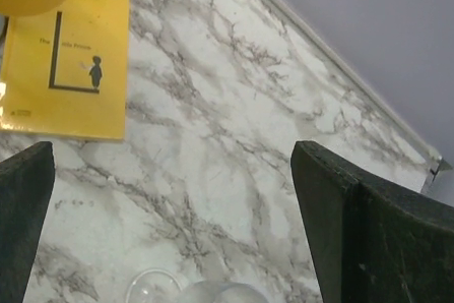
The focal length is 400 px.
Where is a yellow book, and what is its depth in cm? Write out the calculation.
Position in the image: (62, 85)
Endpoints: (4, 53), (126, 64)
Apparent size = sqrt((126 - 4)^2 + (64 - 53)^2) = 122 px
Real size: about 14.6 cm
Depth = focal length * real size / apparent size = 400 * 14.6 / 122 = 47.9 cm
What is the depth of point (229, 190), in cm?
52.7
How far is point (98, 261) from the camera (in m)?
0.44
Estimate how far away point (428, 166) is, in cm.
67.5
